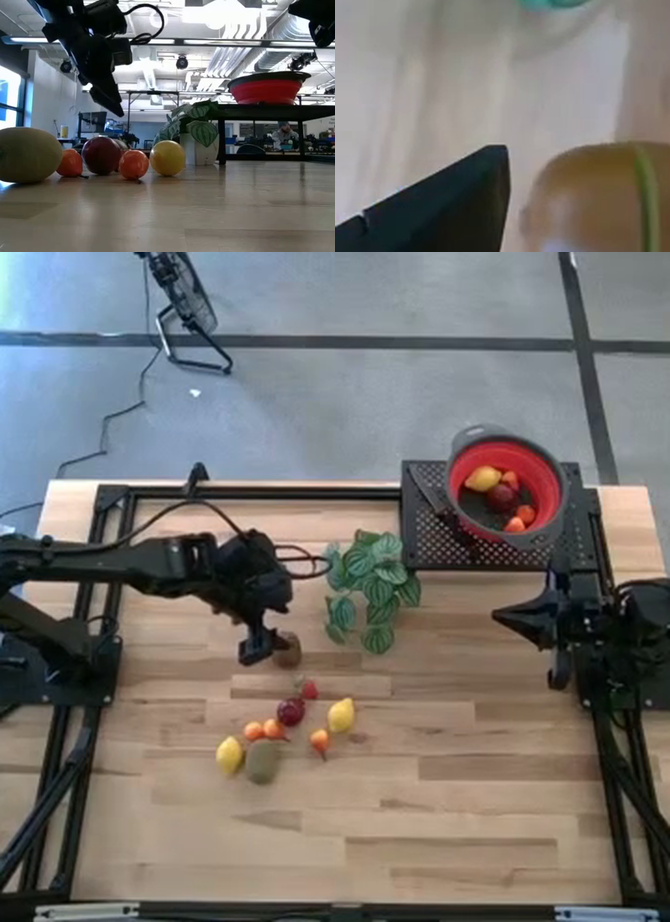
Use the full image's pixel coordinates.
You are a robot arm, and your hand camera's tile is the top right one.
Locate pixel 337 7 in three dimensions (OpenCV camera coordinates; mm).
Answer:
(-59, -44, 218)

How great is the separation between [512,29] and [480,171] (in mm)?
125

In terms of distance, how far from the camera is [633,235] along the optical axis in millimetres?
160

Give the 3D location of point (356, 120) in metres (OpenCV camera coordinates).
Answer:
(-0.050, -0.003, 0.211)

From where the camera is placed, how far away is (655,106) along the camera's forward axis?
20.9 centimetres

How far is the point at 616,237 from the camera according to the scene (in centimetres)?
16.1

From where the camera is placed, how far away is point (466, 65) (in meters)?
0.21

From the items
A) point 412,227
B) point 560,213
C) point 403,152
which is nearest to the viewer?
point 412,227

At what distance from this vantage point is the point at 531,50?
0.21m

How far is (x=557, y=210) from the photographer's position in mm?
169

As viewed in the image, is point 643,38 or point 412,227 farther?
point 643,38

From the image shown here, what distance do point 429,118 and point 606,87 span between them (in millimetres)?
66

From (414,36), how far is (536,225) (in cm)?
8.8

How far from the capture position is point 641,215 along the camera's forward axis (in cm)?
16.1

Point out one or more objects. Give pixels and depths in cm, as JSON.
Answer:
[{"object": "smooth brown egg-shaped kiwi", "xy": [623, 220], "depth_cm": 16.2}]

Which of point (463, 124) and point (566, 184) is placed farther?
point (463, 124)

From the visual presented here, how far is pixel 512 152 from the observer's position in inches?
8.18
